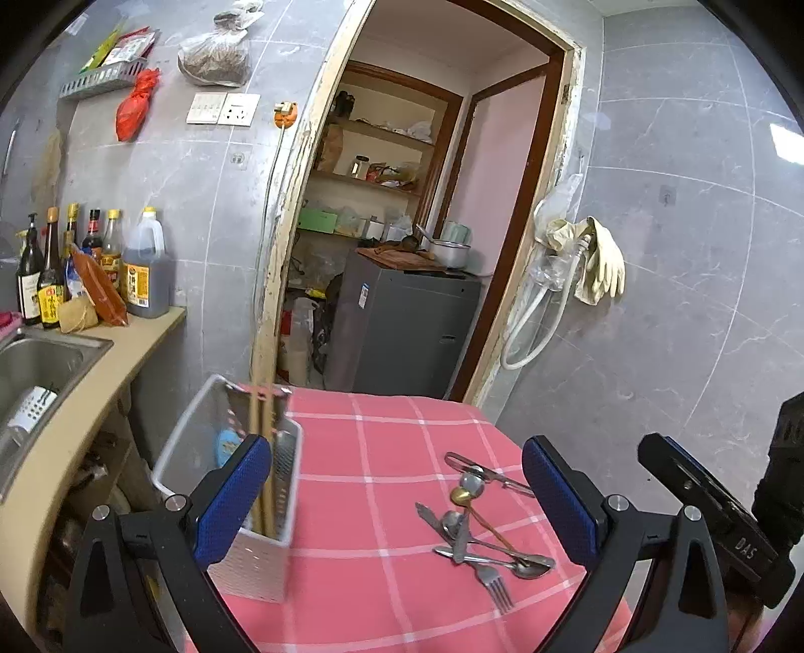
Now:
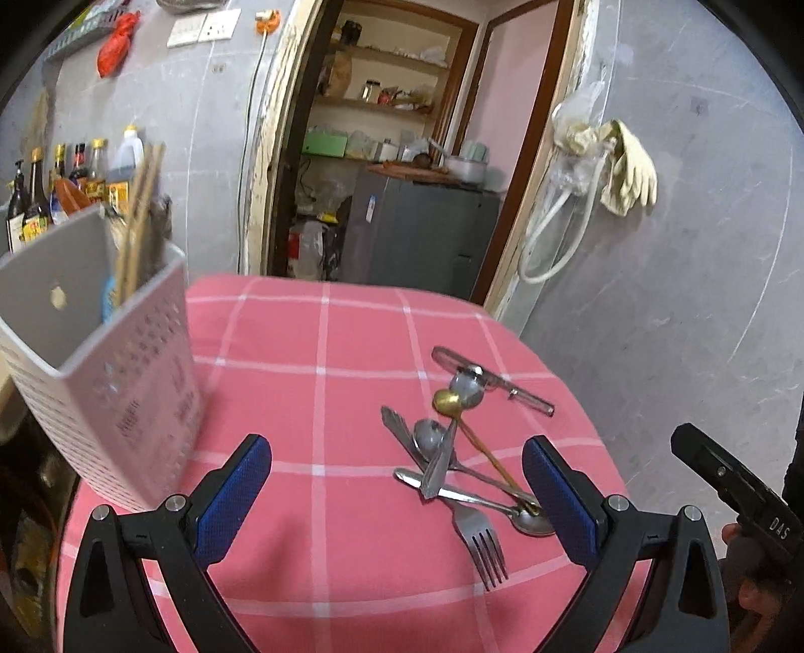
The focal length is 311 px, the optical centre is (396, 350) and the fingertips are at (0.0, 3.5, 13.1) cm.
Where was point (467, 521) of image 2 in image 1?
[485, 574]
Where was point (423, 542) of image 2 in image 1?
[459, 590]
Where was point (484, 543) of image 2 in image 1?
[497, 587]
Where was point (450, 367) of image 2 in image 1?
[459, 468]
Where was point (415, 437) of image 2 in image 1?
[443, 524]
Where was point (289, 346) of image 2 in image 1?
[340, 460]
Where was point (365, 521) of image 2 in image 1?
[421, 582]
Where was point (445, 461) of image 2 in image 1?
[465, 537]
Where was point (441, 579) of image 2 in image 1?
[473, 611]
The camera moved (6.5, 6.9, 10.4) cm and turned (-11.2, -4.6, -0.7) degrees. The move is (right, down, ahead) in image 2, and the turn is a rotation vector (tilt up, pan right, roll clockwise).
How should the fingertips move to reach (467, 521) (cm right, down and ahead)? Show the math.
In image 1: (485, 574)
Lens distortion: too large to triangulate
Depth ≈ 18.2 cm
Right of the camera ≈ 4.8 cm
Down from the camera ≈ 11.6 cm
From the fingertips = (right, down, depth) - fingertips = (4.8, 11.6, 18.2) - (0.0, 3.5, 13.1) = (4.8, 8.1, 5.1) cm
Between the fingers? no
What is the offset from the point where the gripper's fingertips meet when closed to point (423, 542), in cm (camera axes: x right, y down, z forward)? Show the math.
In image 1: (459, 590)
Lens distortion: too large to triangulate
Depth ≈ 17.4 cm
Right of the camera ≈ 1.8 cm
Down from the camera ≈ 12.5 cm
From the fingertips = (right, down, depth) - fingertips = (1.8, 12.5, 17.4) - (0.0, 3.5, 13.1) = (1.8, 9.0, 4.3) cm
Between the fingers? no
